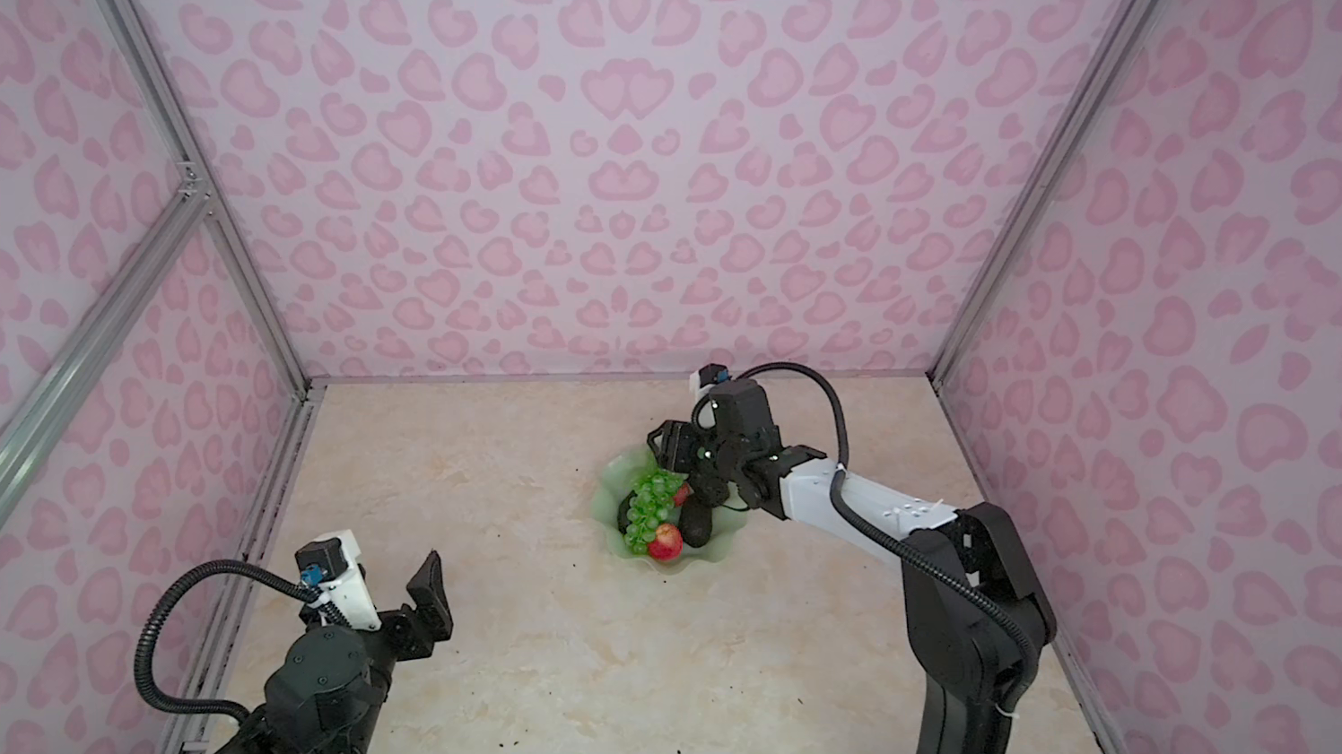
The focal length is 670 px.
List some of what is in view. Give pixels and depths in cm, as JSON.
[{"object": "red apple", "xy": [667, 543], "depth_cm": 96.1}, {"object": "dark avocado", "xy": [695, 523], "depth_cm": 96.8}]
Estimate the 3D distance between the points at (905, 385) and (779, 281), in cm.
33.4
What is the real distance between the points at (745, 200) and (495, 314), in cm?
44.8
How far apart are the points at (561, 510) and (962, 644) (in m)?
0.635
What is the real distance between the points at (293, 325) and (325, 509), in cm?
34.6
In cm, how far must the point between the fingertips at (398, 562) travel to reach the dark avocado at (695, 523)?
44.5
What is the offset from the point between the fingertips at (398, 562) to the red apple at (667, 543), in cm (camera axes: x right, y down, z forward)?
31.2, 2.3, 26.5
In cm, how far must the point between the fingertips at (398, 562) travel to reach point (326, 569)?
14.2
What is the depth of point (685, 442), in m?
0.870
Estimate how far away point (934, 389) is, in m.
1.226
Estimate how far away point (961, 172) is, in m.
0.968
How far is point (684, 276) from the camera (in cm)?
110.6
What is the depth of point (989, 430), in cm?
113.9
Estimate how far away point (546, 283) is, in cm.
111.9
